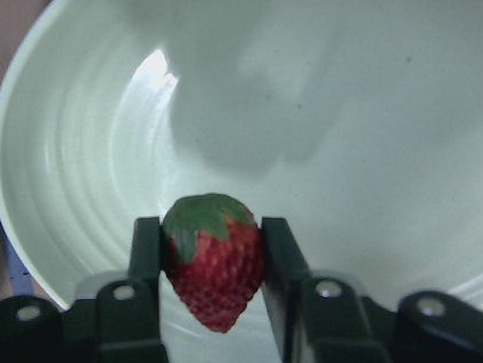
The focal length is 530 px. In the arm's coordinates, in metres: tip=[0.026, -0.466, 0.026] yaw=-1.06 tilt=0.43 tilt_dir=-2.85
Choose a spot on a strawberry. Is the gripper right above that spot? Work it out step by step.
Strawberry: pixel (214, 261)
Spot straight below the gripper: (212, 246)
Error right in the image ~ 0.001 m
Error up in the image ~ 0.017 m (measured parallel to the ground, though from here the point appears below the landing spot)
Image right, in the arm's axes = (cos(yaw), sin(yaw)) = (cos(-1.06), sin(-1.06)) = (0.489, -0.872)
Image up, in the arm's axes = (-sin(yaw), cos(yaw)) = (0.872, 0.489)
Move = error right * image right + error up * image up = 0.001 * (0.489, -0.872) + 0.017 * (0.872, 0.489) = (0.015, 0.007) m
New position = tip + move = (0.026, -0.466) + (0.015, 0.007) = (0.041, -0.459) m
Length of the move = sqrt(0.015**2 + 0.007**2) = 0.017 m
Lined up (within 0.02 m)? 0.017 < 0.02, so yes
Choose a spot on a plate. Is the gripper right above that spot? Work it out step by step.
Plate: pixel (303, 47)
Spot straight below the gripper: (212, 246)
Error right in the image ~ 0.022 m
Error up in the image ~ 0.055 m
Image right, in the arm's axes = (cos(yaw), sin(yaw)) = (cos(-1.06), sin(-1.06)) = (0.489, -0.872)
Image up, in the arm's axes = (-sin(yaw), cos(yaw)) = (0.872, 0.489)
Move = error right * image right + error up * image up = 0.022 * (0.489, -0.872) + 0.055 * (0.872, 0.489) = (0.059, 0.008) m
New position = tip + move = (0.026, -0.466) + (0.059, 0.008) = (0.085, -0.458) m
Length of the move = sqrt(0.059**2 + 0.008**2) = 0.060 m
Lined up (within 0.02 m)? 0.060 >= 0.02, so no
